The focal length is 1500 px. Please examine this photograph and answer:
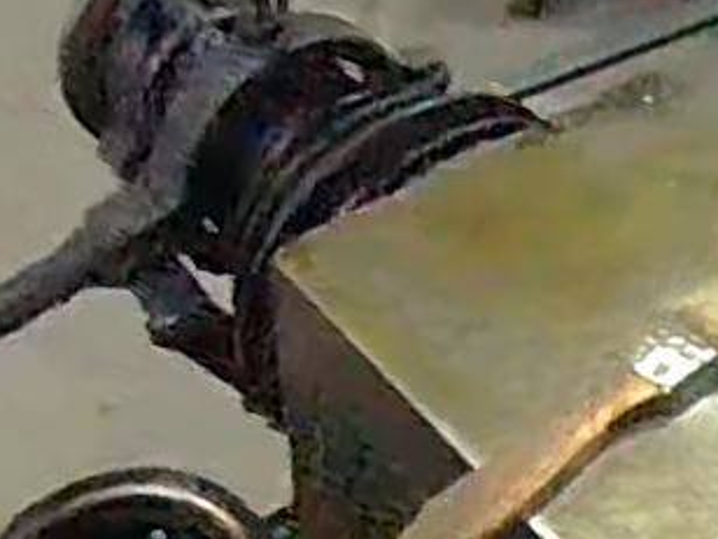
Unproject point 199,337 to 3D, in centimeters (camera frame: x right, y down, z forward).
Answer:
(-6.3, 2.7, 59.1)

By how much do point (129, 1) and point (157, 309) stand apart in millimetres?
128

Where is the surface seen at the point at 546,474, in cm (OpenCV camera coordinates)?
(4.8, 5.3, 38.8)

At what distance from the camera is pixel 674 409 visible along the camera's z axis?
15.92 inches

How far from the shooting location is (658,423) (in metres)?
0.402

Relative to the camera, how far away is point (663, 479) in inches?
15.46

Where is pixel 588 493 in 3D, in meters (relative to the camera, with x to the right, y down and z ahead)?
(0.059, 0.057, 0.388)

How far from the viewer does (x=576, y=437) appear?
397 mm

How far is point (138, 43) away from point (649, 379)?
29.4 cm

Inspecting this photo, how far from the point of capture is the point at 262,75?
58.1 cm

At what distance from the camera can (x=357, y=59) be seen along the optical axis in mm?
612

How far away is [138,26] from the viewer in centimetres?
61.0

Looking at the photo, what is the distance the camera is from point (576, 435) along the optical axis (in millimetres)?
397

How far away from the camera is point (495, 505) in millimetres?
378
